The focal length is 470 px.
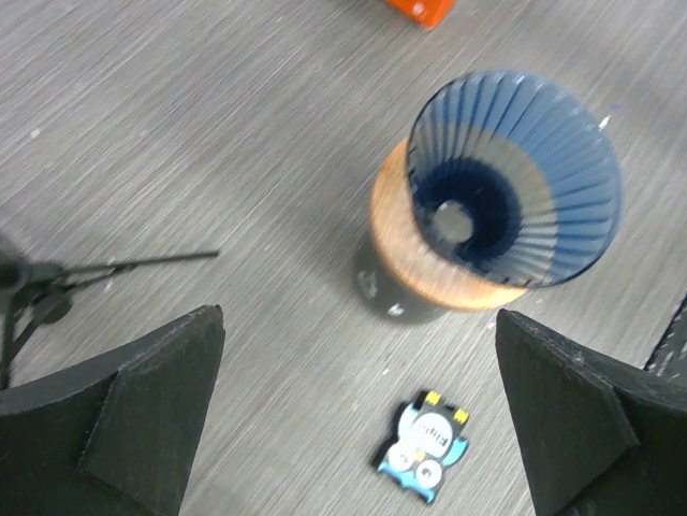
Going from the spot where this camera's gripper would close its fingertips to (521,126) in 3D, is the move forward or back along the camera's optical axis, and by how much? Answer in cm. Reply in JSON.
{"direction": "forward", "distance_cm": 6.6}

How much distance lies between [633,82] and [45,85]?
1.740ft

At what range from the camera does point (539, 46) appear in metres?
0.443

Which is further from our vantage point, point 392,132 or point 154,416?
point 392,132

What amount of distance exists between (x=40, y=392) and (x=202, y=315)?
55 millimetres

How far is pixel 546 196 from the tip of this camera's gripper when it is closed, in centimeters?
13.0

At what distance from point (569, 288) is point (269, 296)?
0.254 metres

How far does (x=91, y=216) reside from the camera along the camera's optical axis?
0.350 metres

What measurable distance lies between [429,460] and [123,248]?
270mm

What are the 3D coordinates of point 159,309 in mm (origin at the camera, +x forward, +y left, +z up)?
(342, 133, -37)

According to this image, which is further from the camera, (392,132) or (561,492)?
(392,132)

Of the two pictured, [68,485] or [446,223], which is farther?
[446,223]

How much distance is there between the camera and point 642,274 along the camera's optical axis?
15.90 inches

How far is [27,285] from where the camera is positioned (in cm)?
26.8

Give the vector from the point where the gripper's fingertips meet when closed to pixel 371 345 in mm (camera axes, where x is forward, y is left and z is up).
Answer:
(208, -17, -49)

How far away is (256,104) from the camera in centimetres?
38.8

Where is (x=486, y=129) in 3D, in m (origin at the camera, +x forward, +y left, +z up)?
(0.222, -0.070, 0.062)

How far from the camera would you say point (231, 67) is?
15.44 inches

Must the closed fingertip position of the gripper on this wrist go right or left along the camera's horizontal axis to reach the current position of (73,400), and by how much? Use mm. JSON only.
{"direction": "left", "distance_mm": 49}

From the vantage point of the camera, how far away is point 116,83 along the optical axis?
0.375 metres

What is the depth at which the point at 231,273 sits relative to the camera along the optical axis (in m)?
0.355

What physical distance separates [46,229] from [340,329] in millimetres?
226

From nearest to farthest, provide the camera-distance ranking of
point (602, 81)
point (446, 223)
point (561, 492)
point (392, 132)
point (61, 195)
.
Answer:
point (561, 492) < point (446, 223) < point (61, 195) < point (392, 132) < point (602, 81)

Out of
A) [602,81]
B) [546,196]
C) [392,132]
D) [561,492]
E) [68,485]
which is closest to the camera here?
[68,485]

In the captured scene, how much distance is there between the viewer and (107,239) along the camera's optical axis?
0.348 m

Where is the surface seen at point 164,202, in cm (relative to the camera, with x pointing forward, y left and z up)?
(36.0, 13.6, 4.2)

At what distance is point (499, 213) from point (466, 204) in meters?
0.019
